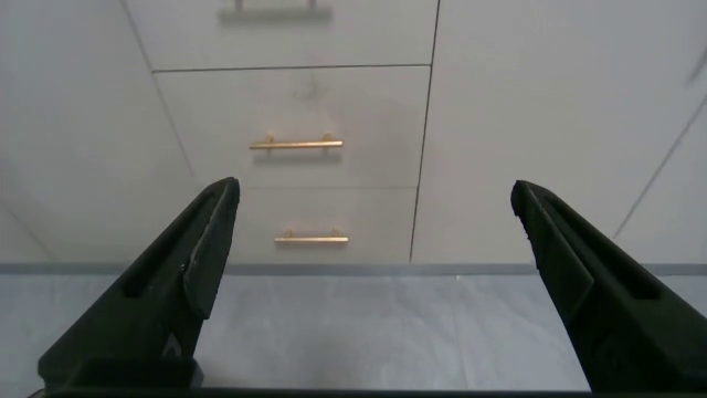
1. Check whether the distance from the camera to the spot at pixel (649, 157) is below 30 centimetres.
nope
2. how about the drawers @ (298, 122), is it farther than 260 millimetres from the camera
yep
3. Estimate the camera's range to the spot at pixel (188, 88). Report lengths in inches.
The spot at pixel (188, 88) has a depth from the camera of 21.3 inches.
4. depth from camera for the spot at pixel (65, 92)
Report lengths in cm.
Looking through the camera, the spot at pixel (65, 92) is about 54.8 centimetres away.
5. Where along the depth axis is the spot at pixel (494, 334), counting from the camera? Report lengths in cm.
Relative to the camera, the spot at pixel (494, 334) sits at a depth of 75.4 centimetres.
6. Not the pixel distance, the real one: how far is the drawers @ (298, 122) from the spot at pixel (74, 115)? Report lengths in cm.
In the real scene, the drawers @ (298, 122) and the spot at pixel (74, 115) are separated by 35.9 centimetres, point to point.
